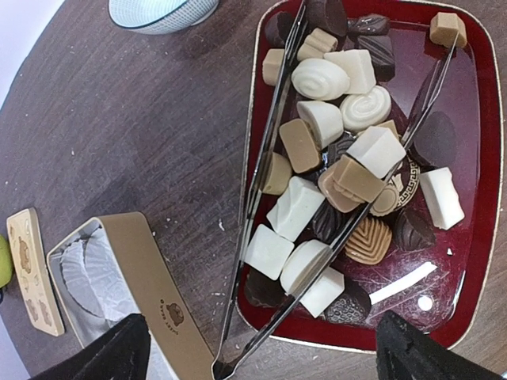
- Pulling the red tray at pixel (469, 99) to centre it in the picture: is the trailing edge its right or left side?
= right
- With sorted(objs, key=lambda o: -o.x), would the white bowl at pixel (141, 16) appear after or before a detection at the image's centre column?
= after
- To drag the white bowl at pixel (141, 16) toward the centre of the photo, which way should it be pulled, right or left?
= right
